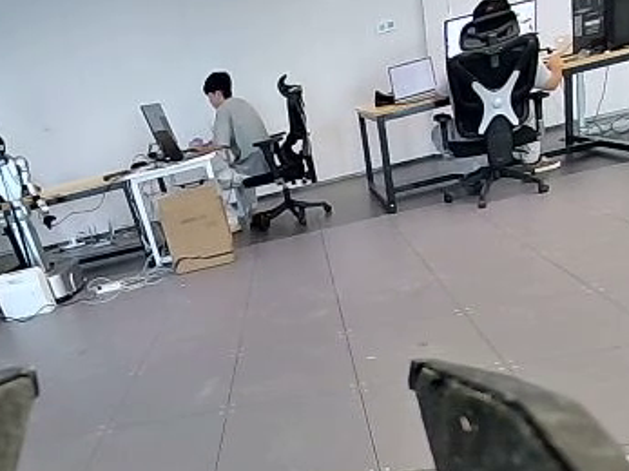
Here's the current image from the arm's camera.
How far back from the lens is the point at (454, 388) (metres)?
Approximately 0.085 metres.

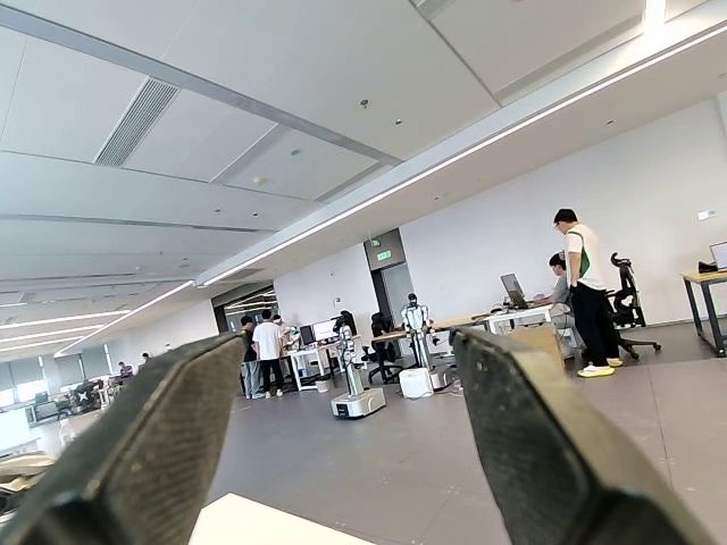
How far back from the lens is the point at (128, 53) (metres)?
Approximately 1.658 metres.

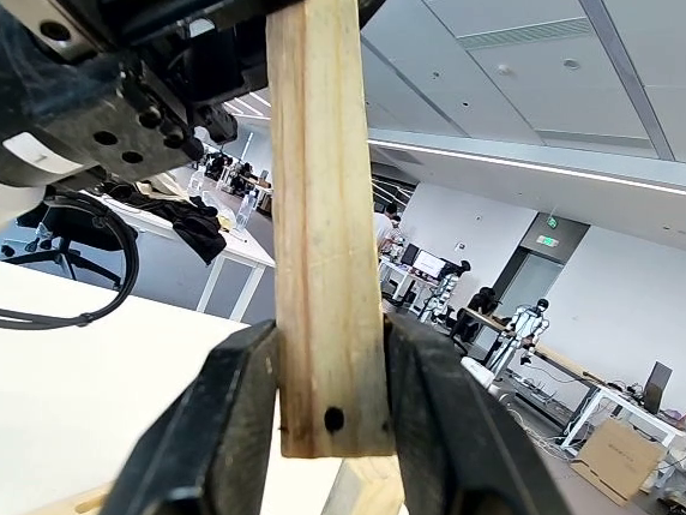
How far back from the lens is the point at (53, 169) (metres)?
Approximately 0.157 metres.

